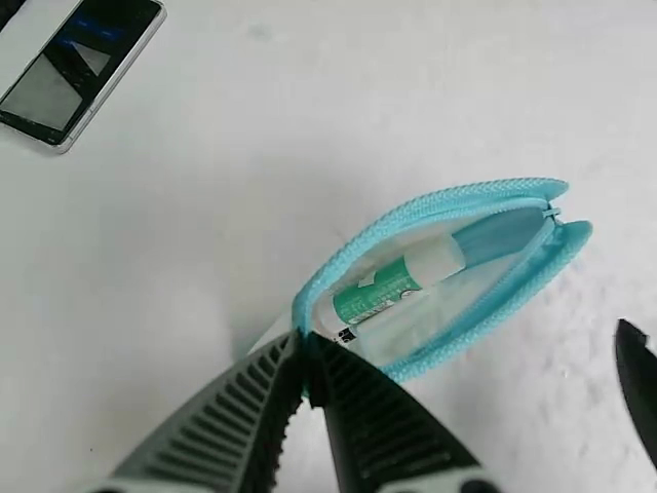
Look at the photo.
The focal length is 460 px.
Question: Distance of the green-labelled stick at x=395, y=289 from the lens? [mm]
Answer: 183 millimetres.

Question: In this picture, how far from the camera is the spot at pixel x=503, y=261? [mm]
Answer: 175 millimetres.

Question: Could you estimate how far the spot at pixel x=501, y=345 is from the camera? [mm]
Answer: 282 millimetres.

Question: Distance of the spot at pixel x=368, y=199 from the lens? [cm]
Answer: 31.3 centimetres.

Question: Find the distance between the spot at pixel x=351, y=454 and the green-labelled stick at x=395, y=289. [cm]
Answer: 10.2 centimetres.

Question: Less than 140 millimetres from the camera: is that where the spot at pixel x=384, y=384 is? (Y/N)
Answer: Y.

